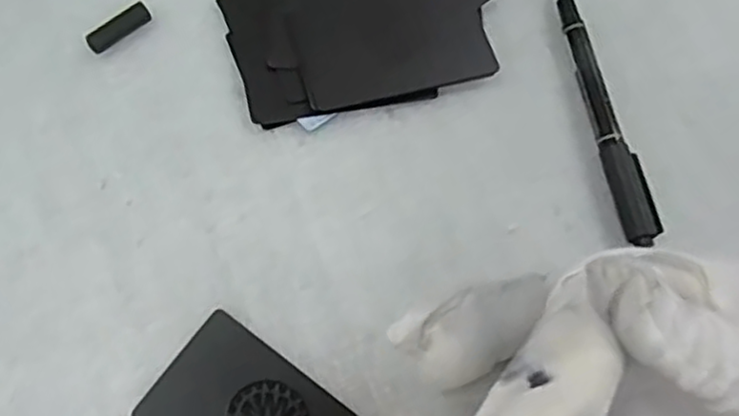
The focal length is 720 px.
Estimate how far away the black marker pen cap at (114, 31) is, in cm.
32.9
